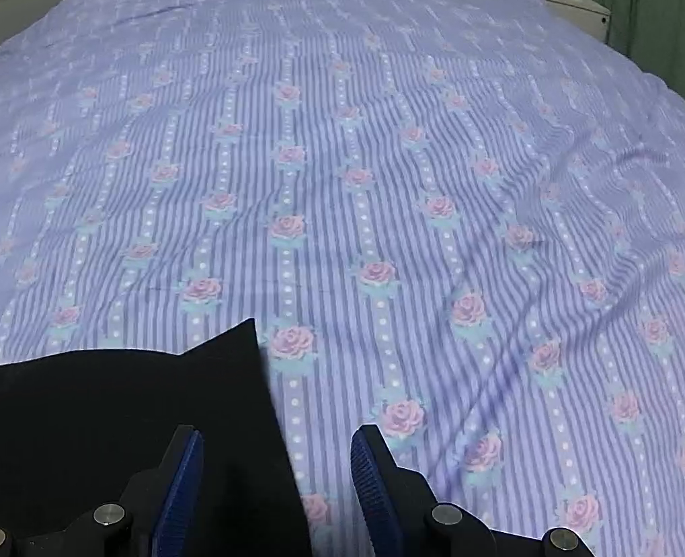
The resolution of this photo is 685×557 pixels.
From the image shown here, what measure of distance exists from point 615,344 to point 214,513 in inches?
9.51

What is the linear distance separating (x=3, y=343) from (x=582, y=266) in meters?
0.40

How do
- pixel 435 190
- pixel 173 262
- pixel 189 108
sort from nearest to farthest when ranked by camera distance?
pixel 173 262, pixel 435 190, pixel 189 108

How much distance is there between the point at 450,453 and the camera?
0.596 ft

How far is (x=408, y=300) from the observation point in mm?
230

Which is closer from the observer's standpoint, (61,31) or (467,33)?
(467,33)

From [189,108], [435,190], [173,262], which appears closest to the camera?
[173,262]

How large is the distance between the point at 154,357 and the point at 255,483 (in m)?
0.09

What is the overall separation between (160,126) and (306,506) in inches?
13.54

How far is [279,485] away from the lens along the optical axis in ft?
0.54

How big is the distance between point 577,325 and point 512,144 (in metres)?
0.16

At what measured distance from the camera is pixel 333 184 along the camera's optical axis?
28.6 centimetres

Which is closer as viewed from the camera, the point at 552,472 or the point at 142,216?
the point at 552,472

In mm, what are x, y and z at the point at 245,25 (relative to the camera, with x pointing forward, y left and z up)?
(526, 128, 384)

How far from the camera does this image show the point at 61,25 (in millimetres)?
719

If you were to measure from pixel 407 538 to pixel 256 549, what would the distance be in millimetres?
110

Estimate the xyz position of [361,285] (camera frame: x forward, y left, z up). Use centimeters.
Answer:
(23.6, -1.1, -0.4)

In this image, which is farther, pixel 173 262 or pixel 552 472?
pixel 173 262

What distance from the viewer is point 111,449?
0.17 m

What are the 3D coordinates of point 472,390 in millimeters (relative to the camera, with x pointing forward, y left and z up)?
(199, -68, -55)

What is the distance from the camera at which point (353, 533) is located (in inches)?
6.28

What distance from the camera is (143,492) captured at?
7.5 centimetres

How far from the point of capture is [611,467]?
6.77 inches
